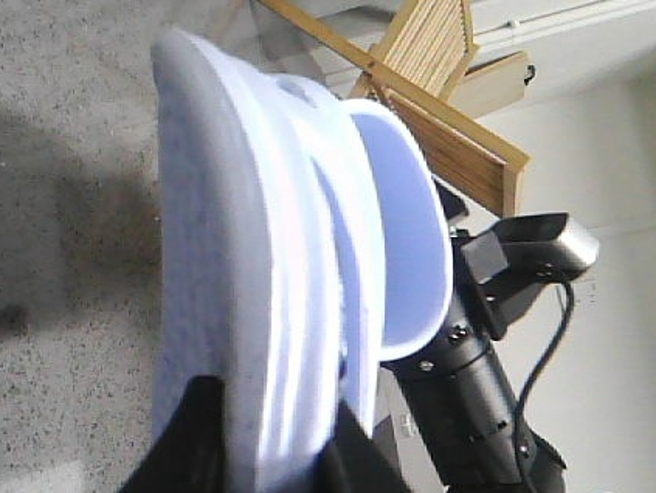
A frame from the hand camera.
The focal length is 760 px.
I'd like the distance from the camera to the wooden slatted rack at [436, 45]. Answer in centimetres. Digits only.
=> 107.9
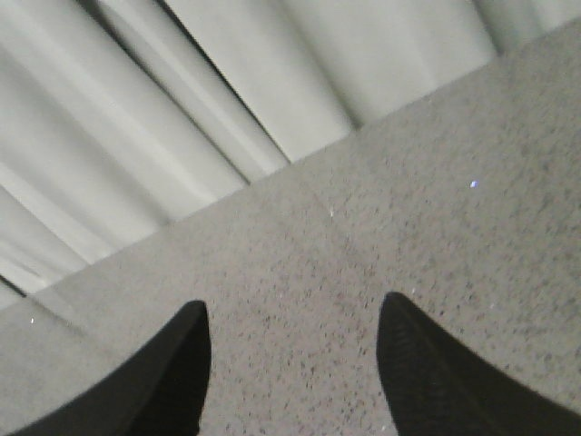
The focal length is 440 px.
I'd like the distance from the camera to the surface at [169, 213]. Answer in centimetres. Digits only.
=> 69.7
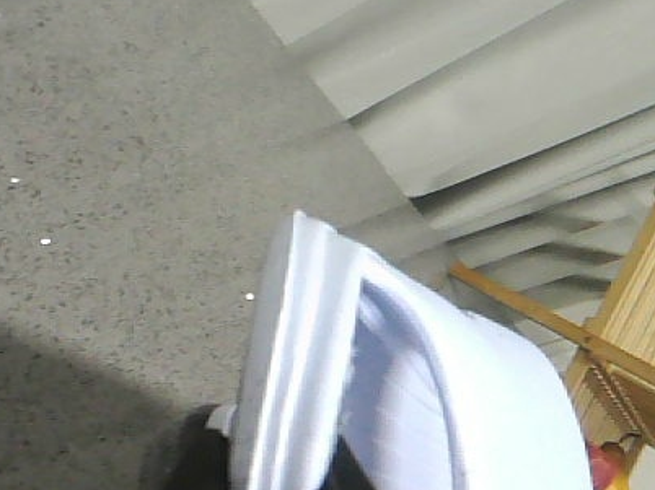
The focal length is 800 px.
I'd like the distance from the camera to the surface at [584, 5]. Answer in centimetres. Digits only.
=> 78.3
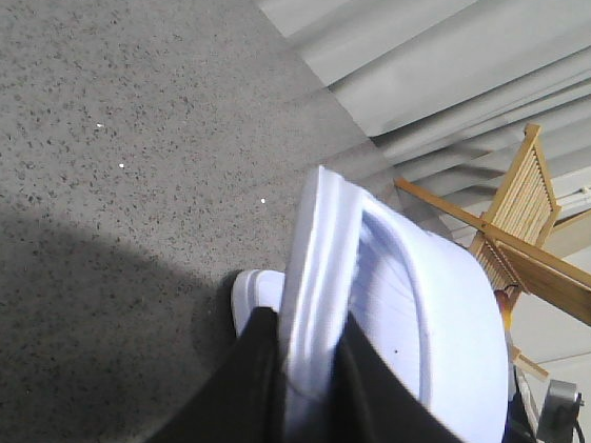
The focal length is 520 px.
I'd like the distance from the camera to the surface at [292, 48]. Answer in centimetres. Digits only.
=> 70.4
